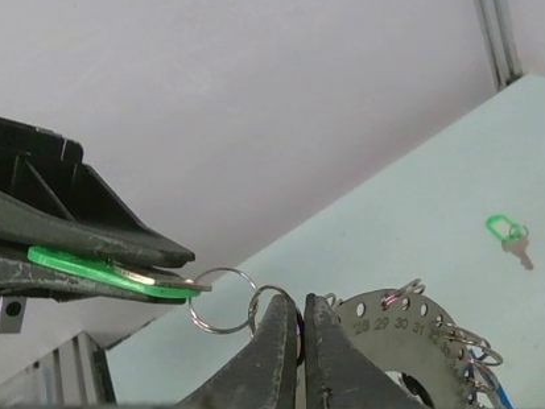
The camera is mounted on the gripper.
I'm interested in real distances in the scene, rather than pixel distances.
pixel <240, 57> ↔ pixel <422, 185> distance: 27.8 cm
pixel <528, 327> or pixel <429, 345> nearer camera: pixel <429, 345>
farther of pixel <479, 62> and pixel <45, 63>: pixel <479, 62>
